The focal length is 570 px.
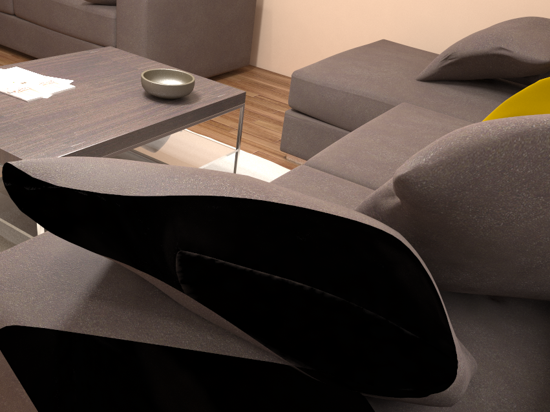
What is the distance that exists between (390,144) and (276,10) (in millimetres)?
2820

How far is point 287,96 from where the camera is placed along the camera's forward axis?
4.35 m

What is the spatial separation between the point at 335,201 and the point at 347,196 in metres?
0.07

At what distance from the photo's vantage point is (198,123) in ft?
7.72

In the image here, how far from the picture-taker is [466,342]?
1.25 meters

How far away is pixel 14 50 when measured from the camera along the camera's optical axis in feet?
14.7

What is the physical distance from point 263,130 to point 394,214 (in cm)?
265

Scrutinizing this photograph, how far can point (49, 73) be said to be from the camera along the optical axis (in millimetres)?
2459

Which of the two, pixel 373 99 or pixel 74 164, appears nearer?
pixel 74 164

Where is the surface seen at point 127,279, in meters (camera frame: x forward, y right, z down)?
(1.00, -0.26, 0.13)

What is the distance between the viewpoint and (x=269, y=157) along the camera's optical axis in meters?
3.34

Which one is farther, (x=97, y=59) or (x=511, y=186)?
(x=97, y=59)

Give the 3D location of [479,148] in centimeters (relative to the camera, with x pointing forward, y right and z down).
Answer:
(88, 32, -9)

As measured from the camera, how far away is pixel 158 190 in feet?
2.91

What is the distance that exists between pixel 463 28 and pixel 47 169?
11.9 ft

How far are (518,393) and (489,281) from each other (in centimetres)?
23

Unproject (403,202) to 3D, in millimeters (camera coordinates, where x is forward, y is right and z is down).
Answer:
(977, 220, -6)

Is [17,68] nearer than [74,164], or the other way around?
[74,164]

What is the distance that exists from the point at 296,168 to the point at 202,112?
0.59 meters

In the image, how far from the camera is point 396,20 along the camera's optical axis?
4148mm

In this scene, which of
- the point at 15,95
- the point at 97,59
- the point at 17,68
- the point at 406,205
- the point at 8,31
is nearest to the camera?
the point at 406,205

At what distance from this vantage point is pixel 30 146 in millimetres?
1832

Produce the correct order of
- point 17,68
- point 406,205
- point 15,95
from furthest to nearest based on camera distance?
point 17,68 > point 15,95 > point 406,205
